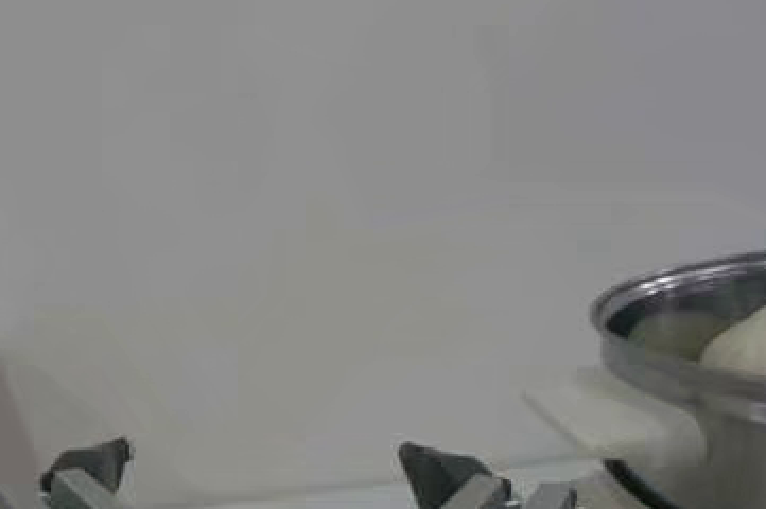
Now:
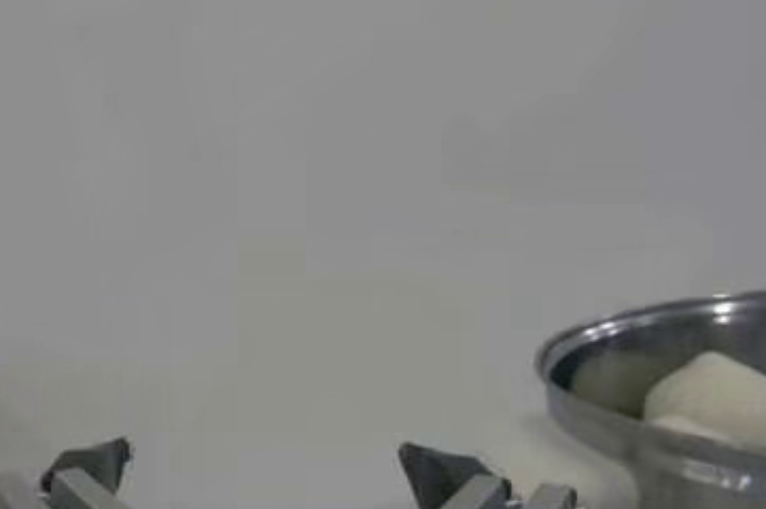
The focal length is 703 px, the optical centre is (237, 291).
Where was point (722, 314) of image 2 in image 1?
out of view
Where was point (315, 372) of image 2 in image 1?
[354, 336]
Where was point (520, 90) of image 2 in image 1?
[566, 45]
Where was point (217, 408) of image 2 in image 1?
[256, 372]
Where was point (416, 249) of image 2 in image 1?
[458, 210]
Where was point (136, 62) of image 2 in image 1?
[172, 24]
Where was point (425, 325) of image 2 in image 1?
[466, 288]
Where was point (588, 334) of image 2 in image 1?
[645, 288]
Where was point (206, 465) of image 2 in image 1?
[246, 429]
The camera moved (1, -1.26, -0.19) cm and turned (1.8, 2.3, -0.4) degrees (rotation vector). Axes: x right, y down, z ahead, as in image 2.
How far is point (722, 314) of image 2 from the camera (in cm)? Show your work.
Same point in image 1: out of view, so can't triangulate
Depth ≈ 42.6 cm
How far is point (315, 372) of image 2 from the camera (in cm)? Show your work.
Same point in image 1: (354, 336)
Lens distortion: small
Without the rotation = (354, 336) rotated by (-1.8, -2.3, 0.4) degrees = (325, 359)
Shift in y = 359 - 372 = -13 px
Pixels from centre = 359 - 291 = 68 px
Depth = (focal length · move down - pixels from centre · move ahead) / shift = (703 · (-1.26) - 68 · (-0.19)) / (-13) = (-885.78 - (-12.92)) / (-13) = -872.86 / (-13) = 67.1 cm
